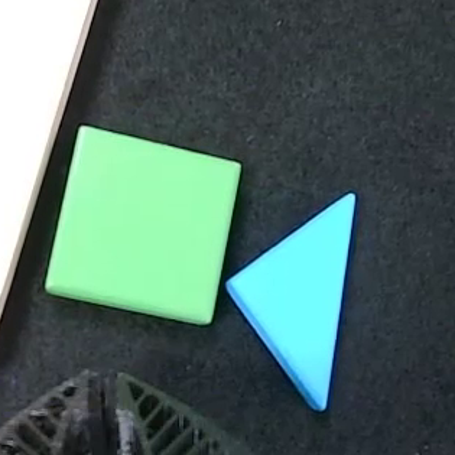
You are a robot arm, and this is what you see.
If this photo were rotated 180 degrees, which would then sit nearer the bottom edge, the blue triangle or the green square?
The green square

To centre the green square by trimming the frame, which side should I trim, right or left?
Right

Which image direction, left or right, takes a centred tool away from the green square?
Right

Which of the blue triangle or the green square survives longer if the picture is cropped downward from its top?
The blue triangle

